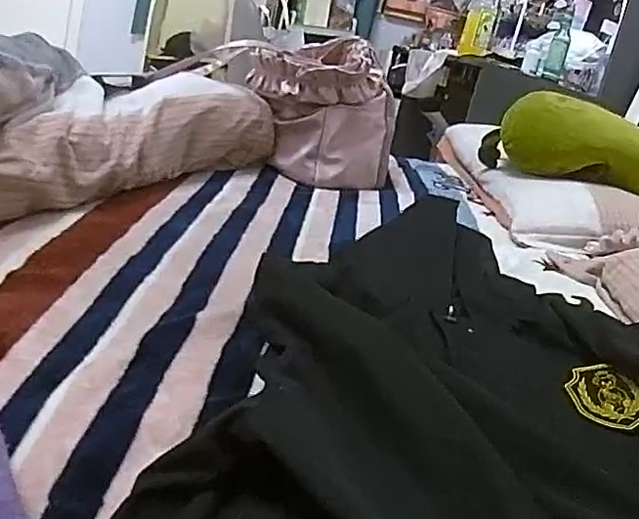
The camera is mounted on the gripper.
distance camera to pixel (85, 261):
610mm
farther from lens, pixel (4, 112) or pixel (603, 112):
Pixel (603, 112)
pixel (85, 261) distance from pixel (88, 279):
49mm
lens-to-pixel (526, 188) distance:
1031mm
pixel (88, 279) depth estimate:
569mm
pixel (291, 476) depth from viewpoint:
320mm
